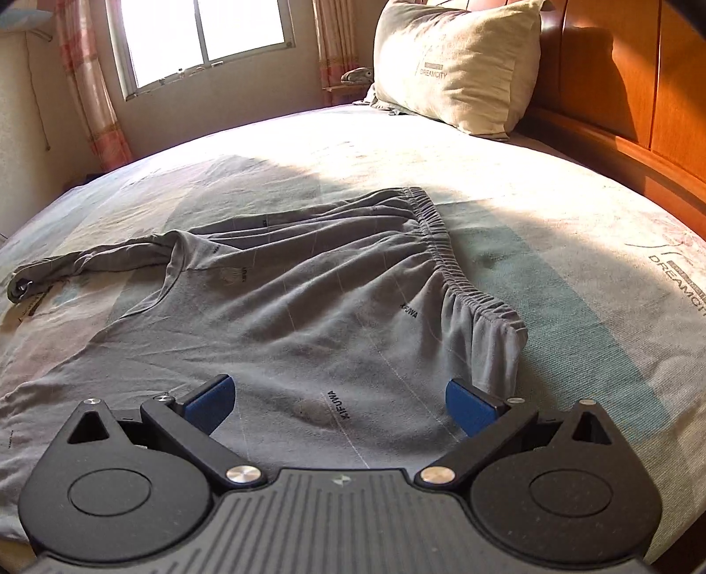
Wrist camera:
The point at (397, 148) is at a depth of 54.9 cm.
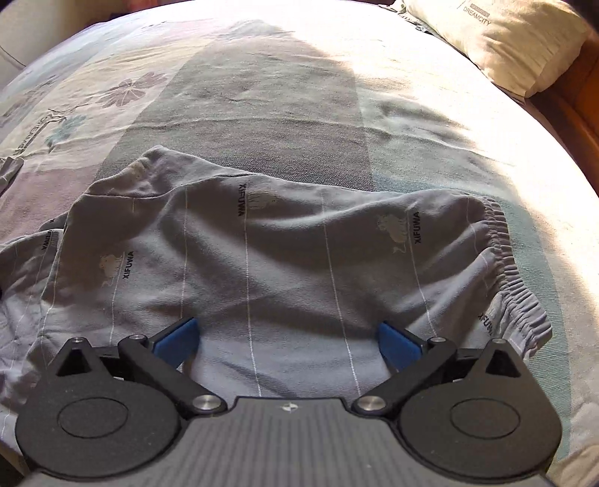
The point at (379, 345) is at a depth of 13.8 cm.
